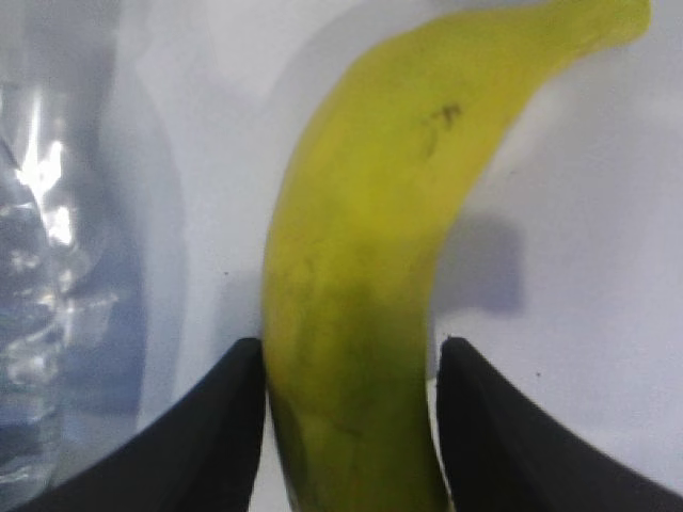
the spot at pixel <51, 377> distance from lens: 0.13 metres
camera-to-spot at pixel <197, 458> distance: 0.07 metres
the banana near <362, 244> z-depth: 0.09 metres
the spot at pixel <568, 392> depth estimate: 0.13 metres
